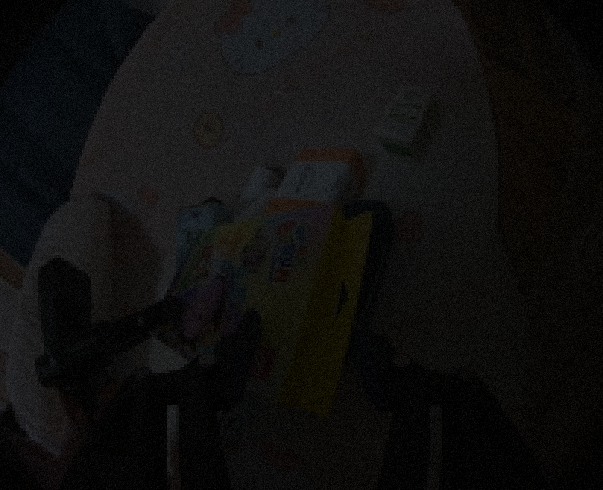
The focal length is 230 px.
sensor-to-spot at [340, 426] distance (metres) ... 0.154
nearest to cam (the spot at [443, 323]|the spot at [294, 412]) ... spot at [443, 323]
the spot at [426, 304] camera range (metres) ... 0.164
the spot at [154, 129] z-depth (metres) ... 0.325
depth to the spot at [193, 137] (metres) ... 0.334
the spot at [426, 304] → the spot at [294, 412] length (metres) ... 0.155
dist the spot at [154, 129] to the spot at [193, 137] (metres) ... 0.095
